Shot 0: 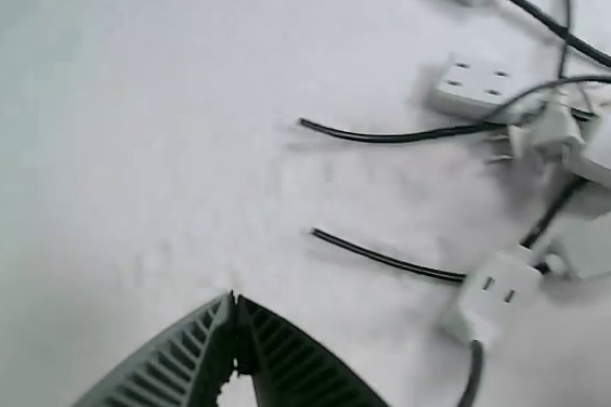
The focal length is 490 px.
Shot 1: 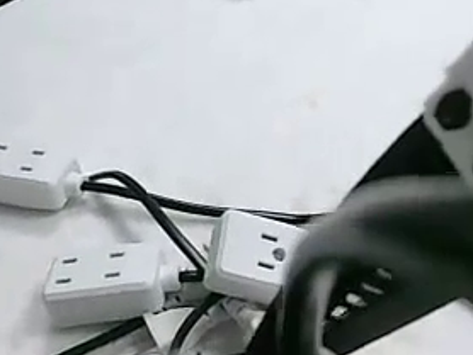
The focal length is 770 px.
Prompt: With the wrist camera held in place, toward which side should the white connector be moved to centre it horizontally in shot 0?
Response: Left

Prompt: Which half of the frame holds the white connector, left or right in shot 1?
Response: Left

